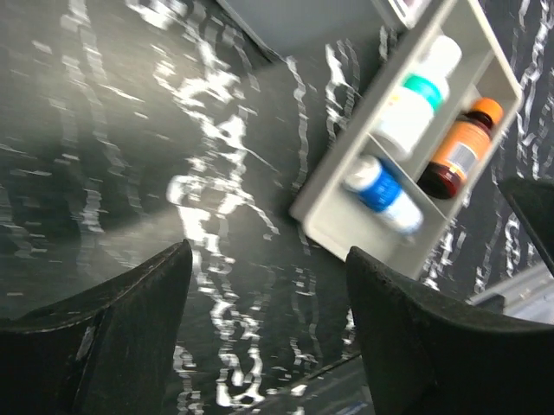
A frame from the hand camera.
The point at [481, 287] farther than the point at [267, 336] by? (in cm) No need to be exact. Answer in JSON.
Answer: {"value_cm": 14}
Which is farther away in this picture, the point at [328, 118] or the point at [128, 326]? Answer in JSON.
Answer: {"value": "point at [328, 118]"}
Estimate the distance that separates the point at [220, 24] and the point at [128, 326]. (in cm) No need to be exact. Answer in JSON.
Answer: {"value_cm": 20}
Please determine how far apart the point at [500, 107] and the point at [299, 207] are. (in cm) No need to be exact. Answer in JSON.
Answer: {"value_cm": 24}
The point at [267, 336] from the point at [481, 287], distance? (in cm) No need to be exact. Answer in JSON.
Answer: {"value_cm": 31}
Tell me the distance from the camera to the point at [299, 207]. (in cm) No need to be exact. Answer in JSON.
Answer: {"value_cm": 27}
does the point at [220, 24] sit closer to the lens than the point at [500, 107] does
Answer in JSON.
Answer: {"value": true}
